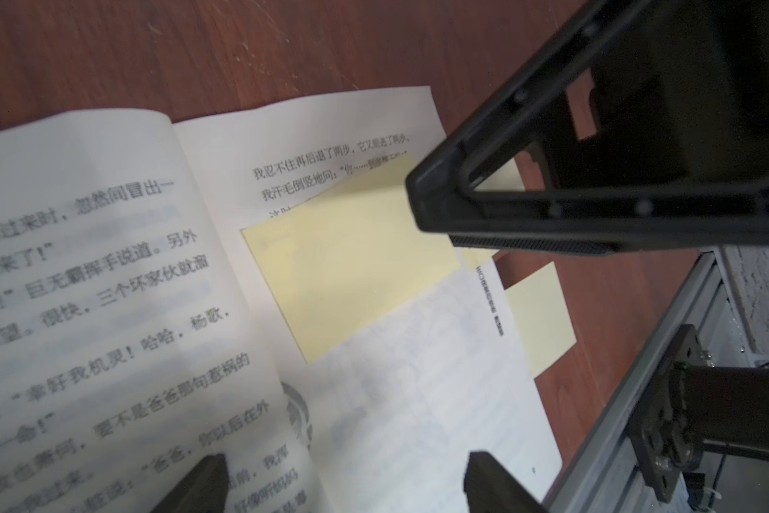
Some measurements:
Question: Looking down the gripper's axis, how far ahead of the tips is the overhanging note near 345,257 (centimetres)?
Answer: Approx. 6.8 centimetres.

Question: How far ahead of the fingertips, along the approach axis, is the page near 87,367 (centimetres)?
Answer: Approx. 1.1 centimetres.

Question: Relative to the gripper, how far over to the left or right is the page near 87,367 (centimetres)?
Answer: Left 7.8 centimetres.

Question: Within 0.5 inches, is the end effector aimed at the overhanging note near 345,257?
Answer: No.

